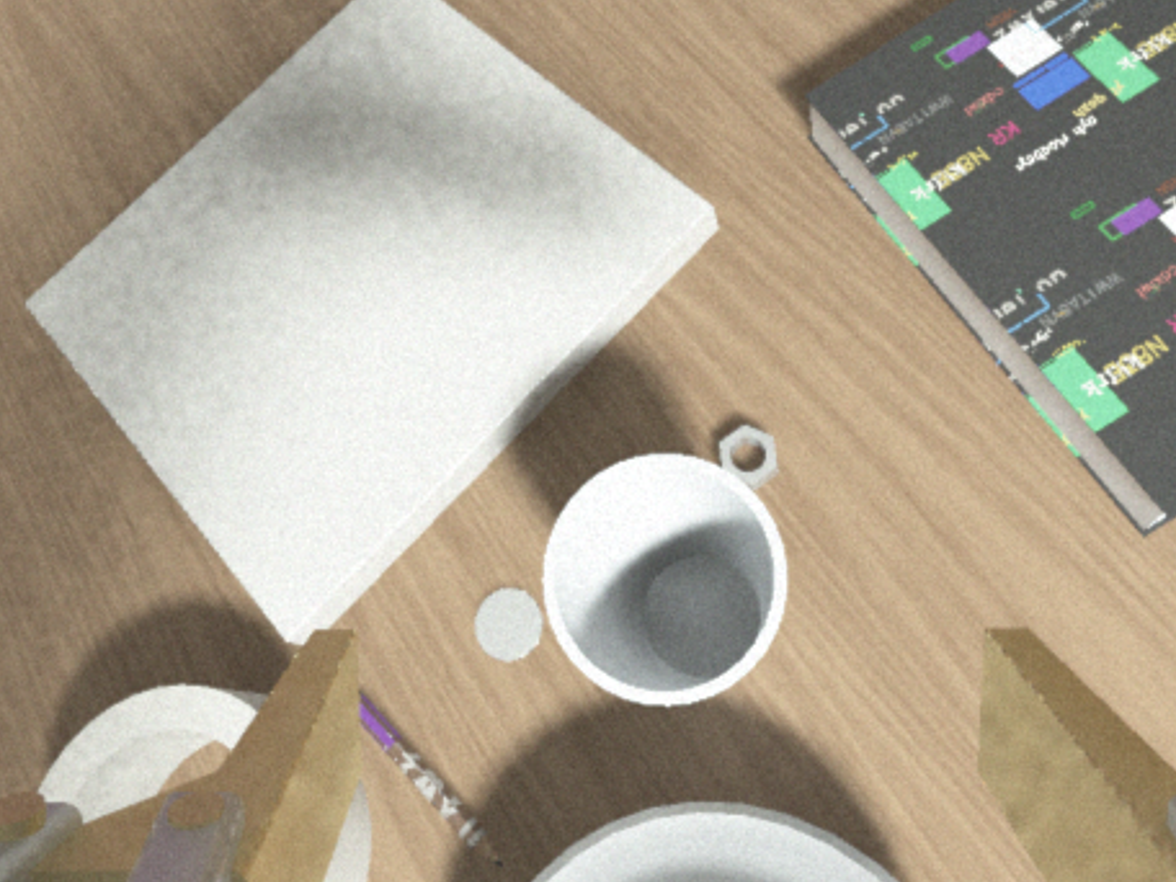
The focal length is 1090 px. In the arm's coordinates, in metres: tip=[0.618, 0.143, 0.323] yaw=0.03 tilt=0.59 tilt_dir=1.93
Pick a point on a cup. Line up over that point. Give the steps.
Cup: pixel (664, 578)
Spot straight below the gripper: (780, 743)
Offset right in the image ≈ -0.036 m
Offset up in the image ≈ 0.054 m
Image right, in the arm's axes = (cos(yaw), sin(yaw)) = (cos(0.03), sin(0.03)) = (1.000, 0.030)
Image up, in the arm's axes = (-sin(yaw), cos(yaw)) = (-0.030, 1.000)
Move = offset right × image right + offset up × image up = -0.036 × (1.000, 0.030) + 0.054 × (-0.030, 1.000) = (-0.038, 0.053) m
Target = tip + move = (0.618, 0.143) + (-0.038, 0.053) = (0.580, 0.196) m
Length of the move = √((-0.038)² + 0.053²) = 0.065 m
Lined up before moving (within 0.02 m)? 0.065 ≥ 0.02, so no
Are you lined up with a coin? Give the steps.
Coin: pixel (509, 625)
Spot straight below the gripper: (780, 743)
Offset right in the image ≈ -0.094 m
Offset up in the image ≈ 0.040 m
Image right, in the arm's axes = (cos(yaw), sin(yaw)) = (cos(0.03), sin(0.03)) = (1.000, 0.030)
Image up, in the arm's axes = (-sin(yaw), cos(yaw)) = (-0.030, 1.000)
Move = offset right × image right + offset up × image up = -0.094 × (1.000, 0.030) + 0.040 × (-0.030, 1.000) = (-0.095, 0.037) m
Target = tip + move = (0.618, 0.143) + (-0.095, 0.037) = (0.523, 0.180) m
Length of the move = √((-0.095)² + 0.037²) = 0.102 m
Lined up (within 0.02 m)? 0.102 ≥ 0.02, so no
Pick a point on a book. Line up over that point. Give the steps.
Book: pixel (1125, 217)
Spot straight below the gripper: (780, 743)
Offset right in the image ≈ 0.130 m
Offset up in the image ≈ 0.164 m
Image right, in the arm's axes = (cos(yaw), sin(yaw)) = (cos(0.03), sin(0.03)) = (1.000, 0.030)
Image up, in the arm's axes = (-sin(yaw), cos(yaw)) = (-0.030, 1.000)
Move = offset right × image right + offset up × image up = 0.130 × (1.000, 0.030) + 0.164 × (-0.030, 1.000) = (0.125, 0.168) m
Target = tip + move = (0.618, 0.143) + (0.125, 0.168) = (0.743, 0.311) m
Length of the move = √(0.125² + 0.168²) = 0.209 m
Lined up before moving (within 0.02 m)? 0.209 ≥ 0.02, so no
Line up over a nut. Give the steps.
Nut: pixel (746, 439)
Spot straight below the gripper: (780, 743)
Offset right in the image ≈ -0.004 m
Offset up in the image ≈ 0.102 m
Image right, in the arm's axes = (cos(yaw), sin(yaw)) = (cos(0.03), sin(0.03)) = (1.000, 0.030)
Image up, in the arm's axes = (-sin(yaw), cos(yaw)) = (-0.030, 1.000)
Move = offset right × image right + offset up × image up = -0.004 × (1.000, 0.030) + 0.102 × (-0.030, 1.000) = (-0.007, 0.102) m
Target = tip + move = (0.618, 0.143) + (-0.007, 0.102) = (0.611, 0.245) m
Length of the move = √((-0.007)² + 0.102²) = 0.102 m
Lined up before moving (within 0.02 m)? 0.102 ≥ 0.02, so no
